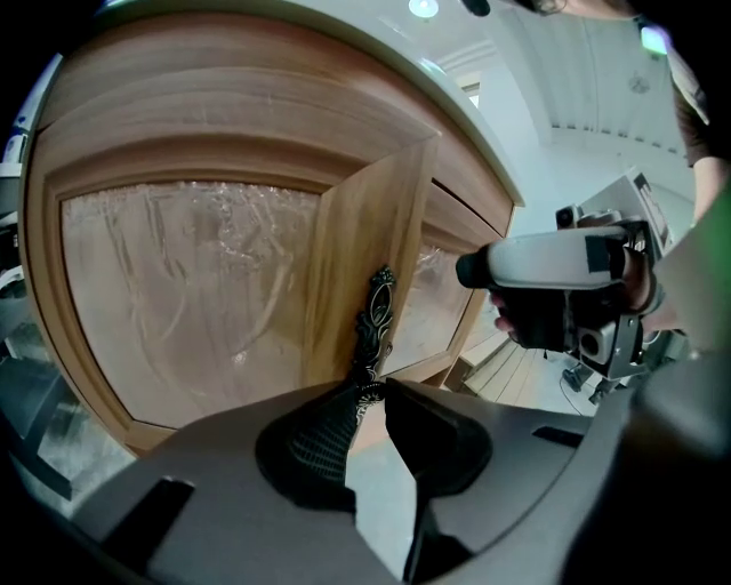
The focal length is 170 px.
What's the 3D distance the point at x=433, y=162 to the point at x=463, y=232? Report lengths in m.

0.091

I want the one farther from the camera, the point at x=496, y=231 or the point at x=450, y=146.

point at x=496, y=231

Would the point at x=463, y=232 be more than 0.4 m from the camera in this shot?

No

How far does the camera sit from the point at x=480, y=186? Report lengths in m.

0.172

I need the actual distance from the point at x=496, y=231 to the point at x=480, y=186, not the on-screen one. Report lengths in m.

0.100

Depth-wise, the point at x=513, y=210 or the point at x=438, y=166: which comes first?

point at x=438, y=166

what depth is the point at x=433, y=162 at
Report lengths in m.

0.128

